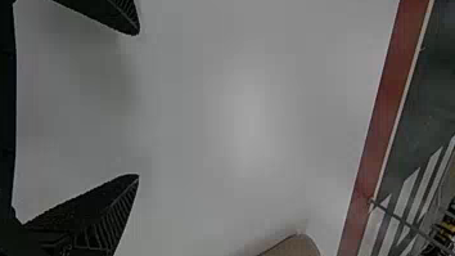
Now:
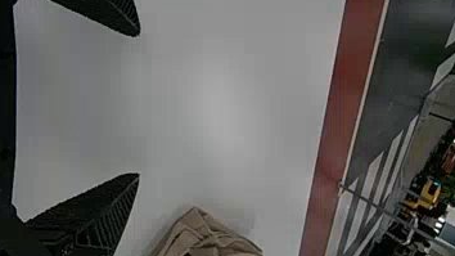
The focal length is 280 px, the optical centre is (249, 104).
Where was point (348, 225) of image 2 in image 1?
[379, 244]
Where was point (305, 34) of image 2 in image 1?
[353, 32]
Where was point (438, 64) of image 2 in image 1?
out of view
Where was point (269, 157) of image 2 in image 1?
[305, 169]
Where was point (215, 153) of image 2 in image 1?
[247, 162]
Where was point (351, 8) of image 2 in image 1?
hidden
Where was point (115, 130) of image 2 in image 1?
[138, 130]
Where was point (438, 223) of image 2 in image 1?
out of view
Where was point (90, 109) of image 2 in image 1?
[111, 105]
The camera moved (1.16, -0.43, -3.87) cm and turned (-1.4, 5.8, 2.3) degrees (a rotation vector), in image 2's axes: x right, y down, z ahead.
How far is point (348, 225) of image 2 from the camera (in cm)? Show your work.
Match in image 1: (379, 244)
Lens distortion: small
With the camera's turn undone = (379, 244) rotated by (1.4, -5.8, -2.3) degrees = (350, 226)
Shift in x = 350 - 348 = 2 px, too small to triangulate
Depth by eye ≈ 460.6 cm
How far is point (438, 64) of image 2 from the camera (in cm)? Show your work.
Match in image 1: out of view, so can't triangulate
Depth by eye ≈ 559.3 cm
